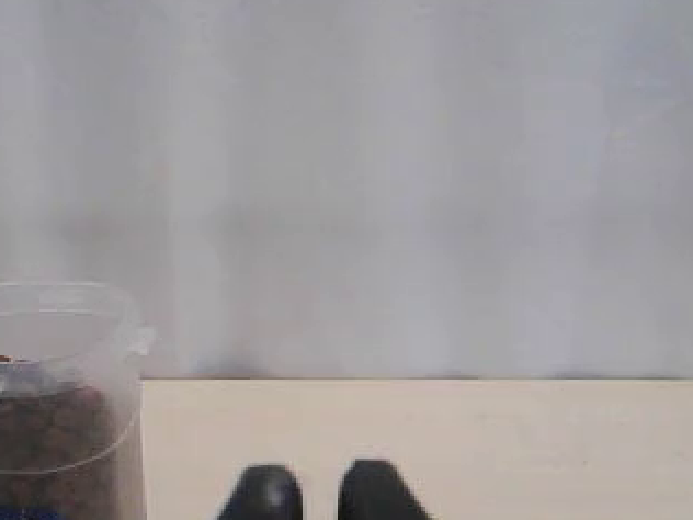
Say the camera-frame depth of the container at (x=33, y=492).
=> 355 millimeters
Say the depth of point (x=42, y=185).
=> 691 millimeters
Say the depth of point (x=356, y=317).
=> 729 millimeters
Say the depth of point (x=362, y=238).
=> 707 millimeters
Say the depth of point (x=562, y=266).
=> 714 millimeters
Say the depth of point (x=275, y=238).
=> 707 millimeters
